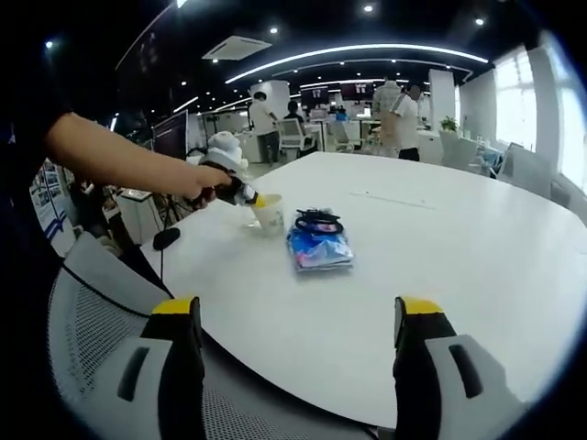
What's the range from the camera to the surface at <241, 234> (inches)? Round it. 19 in, roughly.
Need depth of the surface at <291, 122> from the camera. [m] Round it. 2.88 m, roughly.
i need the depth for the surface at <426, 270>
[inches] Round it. That's 12 in.
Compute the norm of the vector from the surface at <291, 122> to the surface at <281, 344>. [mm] I'd say 3162 mm.
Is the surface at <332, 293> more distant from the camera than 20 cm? yes
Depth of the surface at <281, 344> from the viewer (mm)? Roughly 229 mm.
